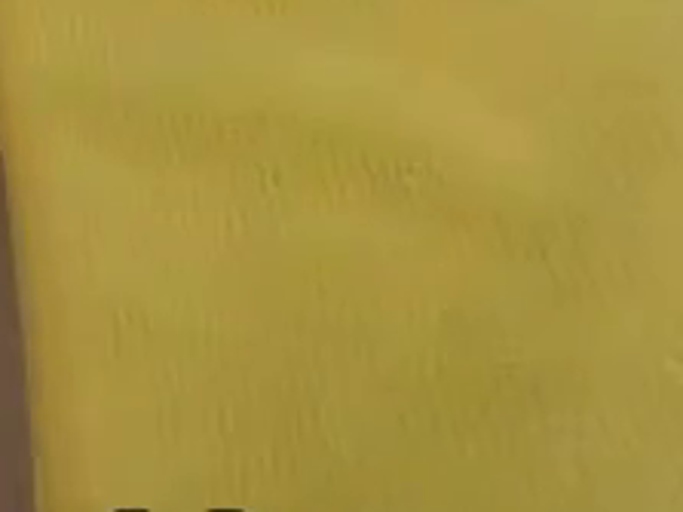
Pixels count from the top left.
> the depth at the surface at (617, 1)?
approximately 15.5 cm
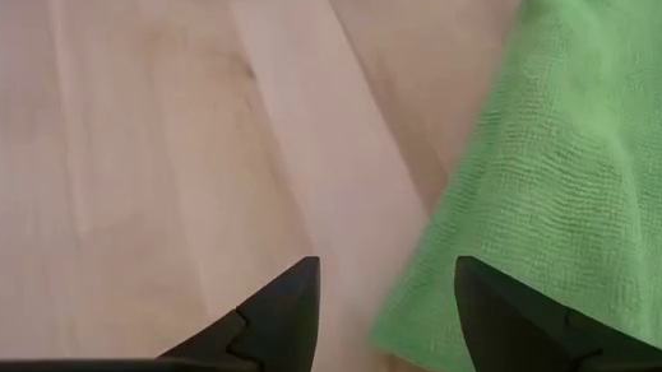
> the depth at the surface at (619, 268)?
approximately 12.6 cm
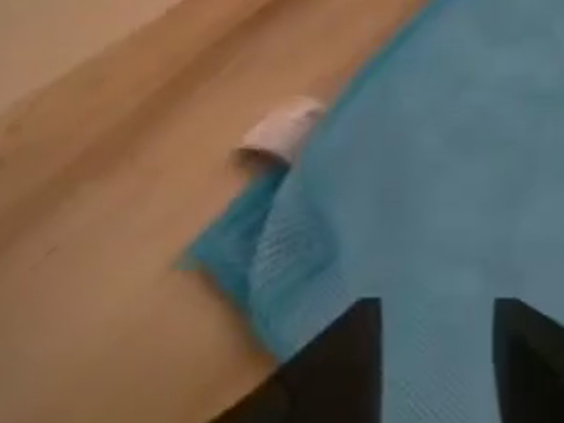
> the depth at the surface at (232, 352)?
approximately 15.8 cm
